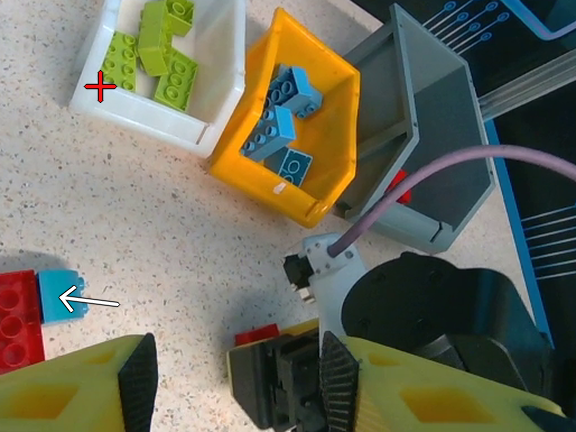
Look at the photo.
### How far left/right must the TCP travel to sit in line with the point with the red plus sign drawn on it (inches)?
left by 4.1 inches

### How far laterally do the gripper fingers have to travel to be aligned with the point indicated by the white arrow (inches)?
left by 4.4 inches

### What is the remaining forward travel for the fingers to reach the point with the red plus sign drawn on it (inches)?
approx. 9.8 inches

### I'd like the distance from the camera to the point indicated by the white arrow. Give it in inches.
approx. 10.6 inches

